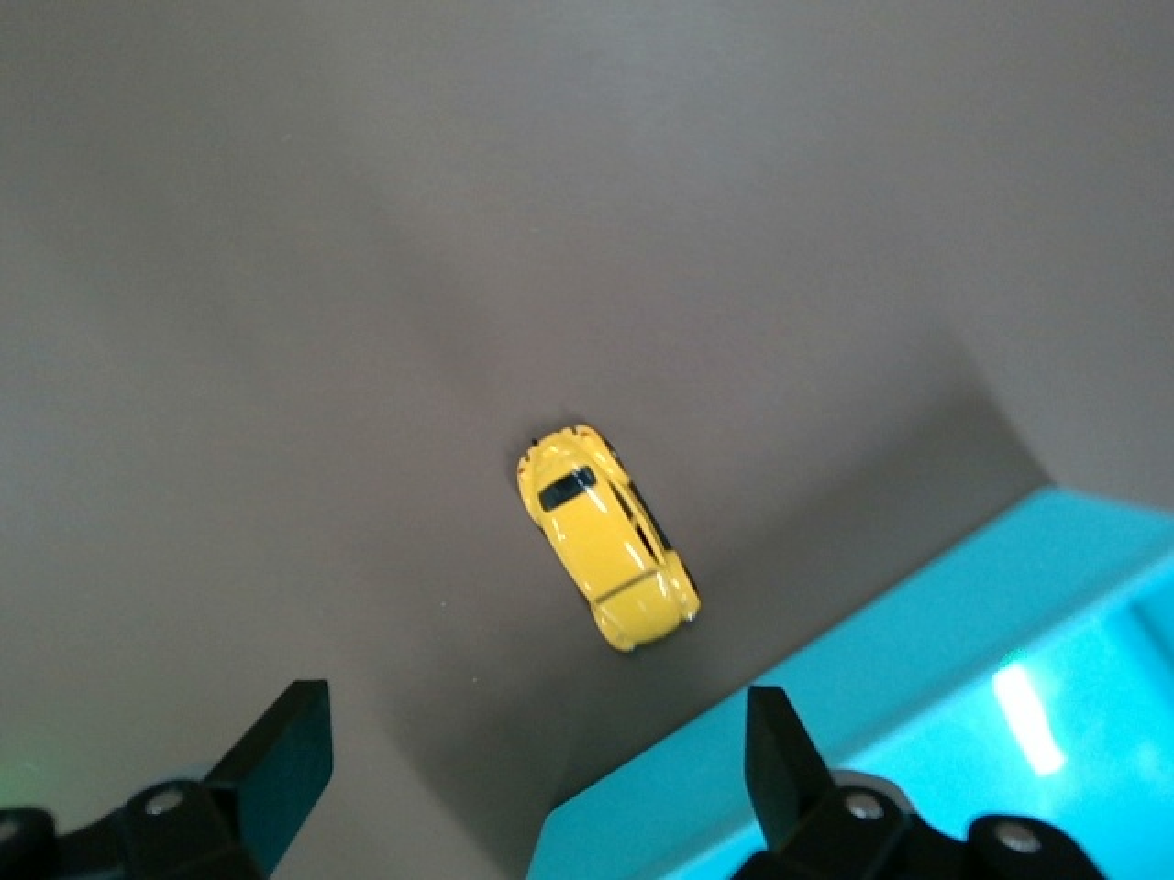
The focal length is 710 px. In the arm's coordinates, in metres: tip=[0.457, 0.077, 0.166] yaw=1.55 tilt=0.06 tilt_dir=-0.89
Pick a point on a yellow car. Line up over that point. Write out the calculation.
Yellow car: at (580, 495)
Going straight down, the gripper lands at: (578, 533)
Error right in the picture: about 0.001 m
Error up in the picture: about 0.016 m
Picture right, in the arm's axes = (cos(yaw), sin(yaw)) = (cos(1.55), sin(1.55)) = (0.021, 1.000)
Picture up, in the arm's axes = (-sin(yaw), cos(yaw)) = (-1.000, 0.021)
Move = error right * picture right + error up * picture up = 0.001 * (0.021, 1.000) + 0.016 * (-1.000, 0.021) = (-0.016, 0.001) m
Target = tip + move = (0.457, 0.077) + (-0.016, 0.001) = (0.441, 0.078) m
Distance to move = sqrt((-0.016)^2 + 0.001^2) = 0.016 m
Already lined up (within 0.02 m)? 0.016 < 0.02, so yes
